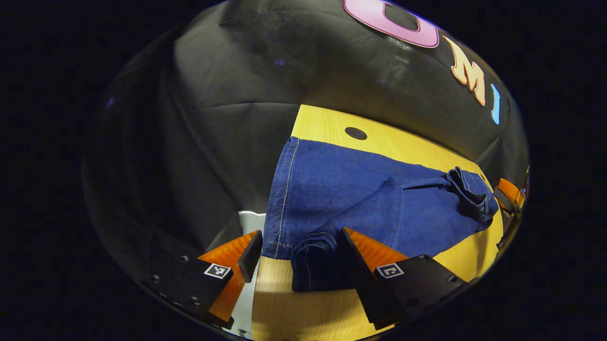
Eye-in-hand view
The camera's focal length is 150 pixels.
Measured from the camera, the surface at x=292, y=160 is 0.210 m away.
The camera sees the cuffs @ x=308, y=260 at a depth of 0.115 m.
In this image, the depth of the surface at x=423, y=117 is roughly 0.348 m.
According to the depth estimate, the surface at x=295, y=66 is 0.288 m from the camera.
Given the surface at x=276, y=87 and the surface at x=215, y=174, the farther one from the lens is the surface at x=215, y=174.
